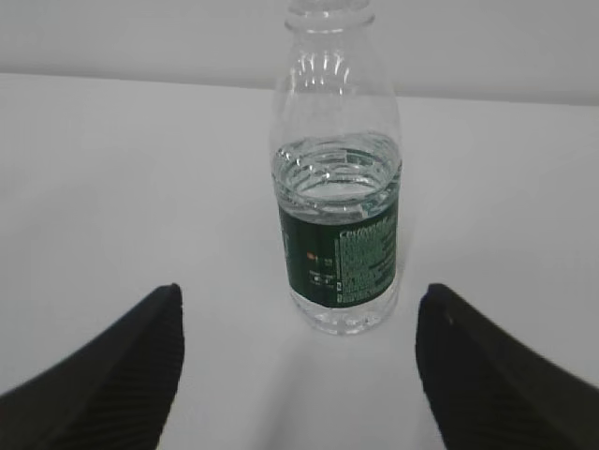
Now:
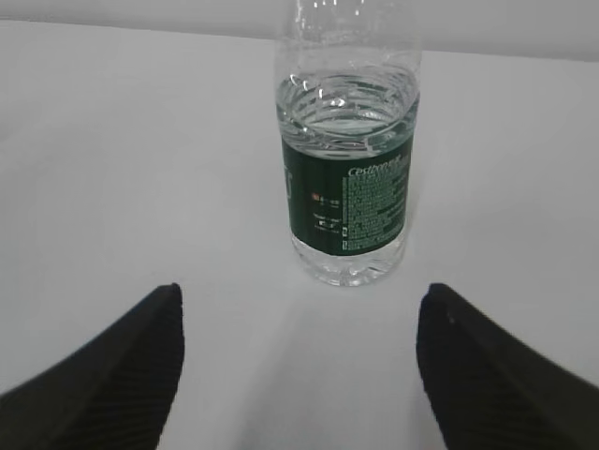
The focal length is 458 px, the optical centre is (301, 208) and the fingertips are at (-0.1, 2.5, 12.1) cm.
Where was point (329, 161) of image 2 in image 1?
[321, 226]
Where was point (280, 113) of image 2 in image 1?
[275, 181]
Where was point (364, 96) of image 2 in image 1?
[352, 163]
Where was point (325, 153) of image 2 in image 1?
[317, 218]
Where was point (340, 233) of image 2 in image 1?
[334, 288]
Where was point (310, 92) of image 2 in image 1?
[302, 161]
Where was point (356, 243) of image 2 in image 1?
[350, 296]
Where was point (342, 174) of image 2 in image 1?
[333, 237]
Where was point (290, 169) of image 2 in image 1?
[286, 231]
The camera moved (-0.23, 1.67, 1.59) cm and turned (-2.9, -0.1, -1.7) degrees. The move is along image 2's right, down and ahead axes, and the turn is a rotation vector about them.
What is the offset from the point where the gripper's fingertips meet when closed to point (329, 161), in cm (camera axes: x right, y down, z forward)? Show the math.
Match in image 1: (321, 226)
Lens distortion: small
Without the rotation = (321, 226) rotated by (2.9, 0.1, 1.7) degrees = (322, 203)
Shift in y = 203 − 161 = 42 px
Pixels from centre = 203 − 208 = -5 px
Depth = (focal length × move down − pixels from centre × move ahead) ÷ shift = (458 × 1.67 − (-5) × 1.59) ÷ 42 = (764.86 − (-7.95)) ÷ 42 = 772.81 ÷ 42 = 18.4 cm
Right of the camera = (x − centre x) × depth ÷ focal length = (329 − 301) × 18.4 ÷ 458 = 1.1 cm
Down from the camera = (y − centre y) × depth ÷ focal length = (161 − 208) × 18.4 ÷ 458 = -1.9 cm
From the fingertips = (right, down, depth) − fingertips = (1.1, -1.9, 18.4) − (-0.1, 2.5, 12.1) = (1.2, -4.4, 6.3) cm
Would the fingertips close on that exact spot? no
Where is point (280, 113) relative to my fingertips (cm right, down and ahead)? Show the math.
Match in image 1: (275, 181)
Lens distortion: small
Without the rotation = (275, 181) rotated by (2.9, 0.1, 1.7) degrees = (277, 157)
Shift in y = 157 − 113 = 44 px
Pixels from centre = 157 − 208 = -51 px
Depth = (focal length × move down − pixels from centre × move ahead) ÷ shift = (458 × 1.67 − (-51) × 1.59) ÷ 44 = (764.86 − (-81.09)) ÷ 44 = 845.95 ÷ 44 = 19.2 cm
Right of the camera = (x − centre x) × depth ÷ focal length = (280 − 301) × 19.2 ÷ 458 = -0.9 cm
Down from the camera = (y − centre y) × depth ÷ focal length = (113 − 208) × 19.2 ÷ 458 = -4.0 cm
From the fingertips = (right, down, depth) − fingertips = (-0.9, -4.0, 19.2) − (-0.1, 2.5, 12.1) = (-0.8, -6.5, 7.1) cm
Would the fingertips close on that exact spot? no
